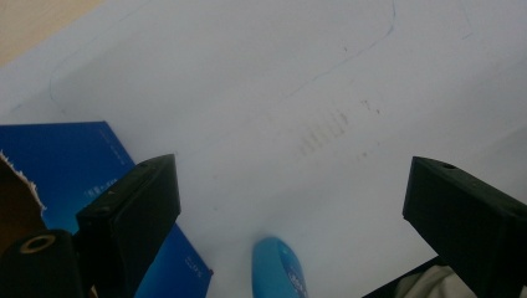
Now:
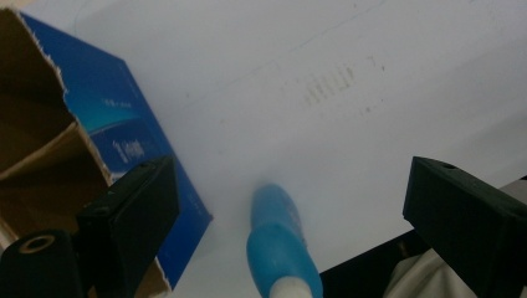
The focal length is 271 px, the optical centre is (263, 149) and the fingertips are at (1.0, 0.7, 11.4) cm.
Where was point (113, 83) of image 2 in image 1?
[95, 158]
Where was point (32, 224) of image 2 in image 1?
out of view
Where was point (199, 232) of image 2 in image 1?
[201, 293]
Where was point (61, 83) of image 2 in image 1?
[40, 200]
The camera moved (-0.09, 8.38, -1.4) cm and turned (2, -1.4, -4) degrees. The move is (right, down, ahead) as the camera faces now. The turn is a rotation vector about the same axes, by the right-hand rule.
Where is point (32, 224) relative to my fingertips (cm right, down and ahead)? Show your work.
In image 1: out of view, so can't triangulate
Depth ≈ 22.6 cm
Right of the camera ≈ -19.5 cm
Down from the camera ≈ 6.3 cm
From the fingertips = (right, down, depth) - fingertips = (-19.5, 6.3, 22.6) - (1.0, 0.7, 11.4) = (-20.5, 5.6, 11.2) cm
Between the fingers? no
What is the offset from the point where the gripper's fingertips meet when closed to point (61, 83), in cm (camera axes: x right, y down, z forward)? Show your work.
In image 1: (40, 200)
Lens distortion: small
Corrected for the turn = (40, 200) rotated by (-2, 1.4, 4) degrees = (46, 193)
Disparity in y = 193 - 83 = 110 px
Pixels from centre = 193 - 149 = 44 px
Depth = (focal length × move down - pixels from centre × move ahead) / disparity = (271 × 8.38 - 44 × (-1.4)) / 110 = (2270.98 - (-61.6)) / 110 = 2332.58 / 110 = 21.2 cm
Right of the camera ≈ -16.0 cm
Down from the camera ≈ -5.2 cm
From the fingertips = (right, down, depth) - fingertips = (-16.0, -5.2, 21.2) - (1.0, 0.7, 11.4) = (-17.0, -5.9, 9.8) cm
Between the fingers? no
